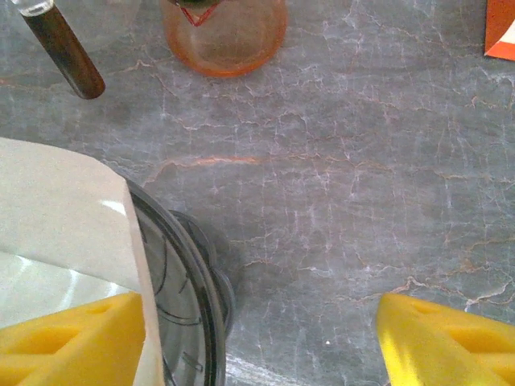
Say the move that gets the fingers lined up with the brown handle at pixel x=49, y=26. Answer in cm. Left: 13.0cm / up: 7.9cm
how much further does the gripper need to advance to be level with the brown handle
Answer in cm. 14.7cm
